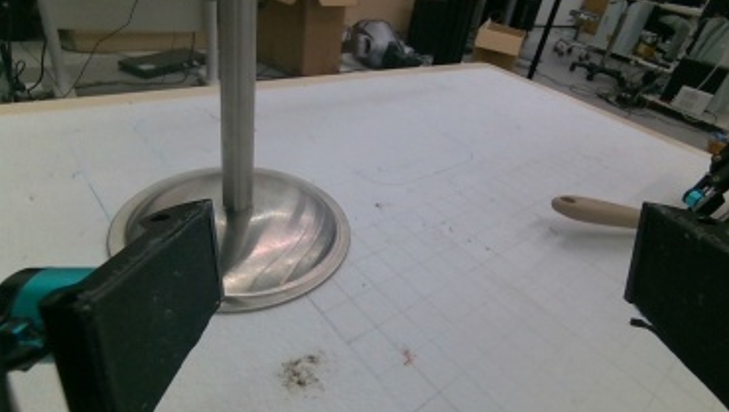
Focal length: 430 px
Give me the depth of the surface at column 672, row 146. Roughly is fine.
0.59 metres.
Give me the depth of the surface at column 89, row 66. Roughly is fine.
2.03 metres.
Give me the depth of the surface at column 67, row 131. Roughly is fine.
0.36 metres.
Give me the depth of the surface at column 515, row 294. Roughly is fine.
0.28 metres.
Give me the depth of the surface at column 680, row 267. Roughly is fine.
0.07 metres.
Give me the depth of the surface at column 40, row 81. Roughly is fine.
1.70 metres.
